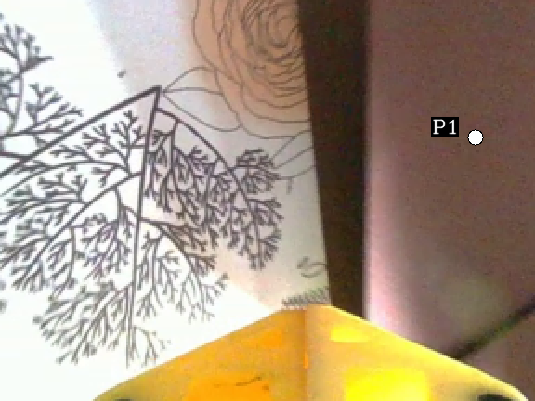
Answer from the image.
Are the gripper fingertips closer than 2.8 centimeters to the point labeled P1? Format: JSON {"answer": false}
